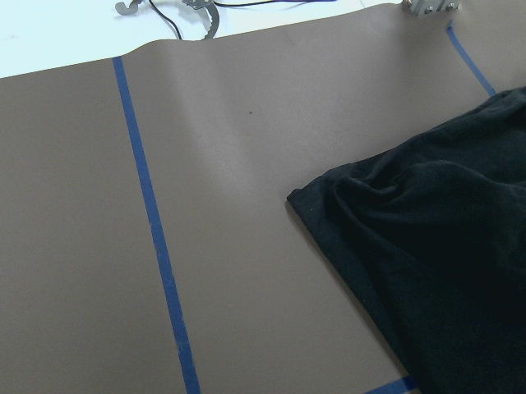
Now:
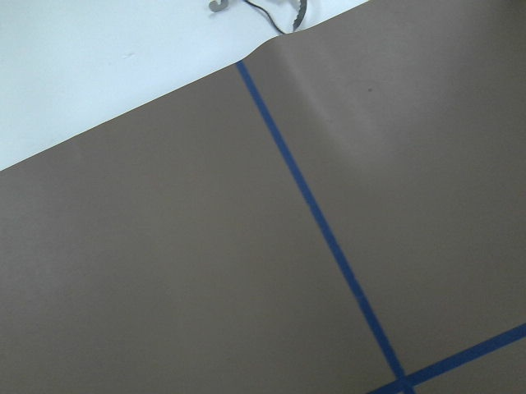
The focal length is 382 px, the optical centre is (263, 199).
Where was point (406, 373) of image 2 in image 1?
out of view
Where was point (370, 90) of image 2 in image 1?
[250, 113]
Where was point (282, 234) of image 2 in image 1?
[109, 254]
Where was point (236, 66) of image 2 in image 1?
[112, 60]
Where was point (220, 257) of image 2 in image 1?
[23, 272]
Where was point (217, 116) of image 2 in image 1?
[72, 107]
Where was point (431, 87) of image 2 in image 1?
[313, 122]
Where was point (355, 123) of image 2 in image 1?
[226, 143]
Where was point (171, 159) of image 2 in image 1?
[0, 145]
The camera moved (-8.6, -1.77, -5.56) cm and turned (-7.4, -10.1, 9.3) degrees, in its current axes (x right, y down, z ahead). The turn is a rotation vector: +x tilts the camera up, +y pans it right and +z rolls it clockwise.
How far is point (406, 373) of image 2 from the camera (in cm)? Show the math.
Match in image 1: out of view, so can't triangulate
Depth by eye ≈ 34.4 cm
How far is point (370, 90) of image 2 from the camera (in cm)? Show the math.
Match in image 1: (250, 113)
Lens distortion: small
With the camera's turn undone = (250, 113) rotated by (7.4, 10.1, -9.3) degrees = (300, 56)
Parallax in x = 300 − 370 = -70 px
Pixels from centre = 300 − 263 = 37 px
Depth = (focal length × move right − pixels from centre × move ahead) / parallax = (382 × (-8.6) − 37 × (-5.56)) / (-70) = (-3285.2 − (-205.72)) / (-70) = -3079.48 / (-70) = 44.0 cm
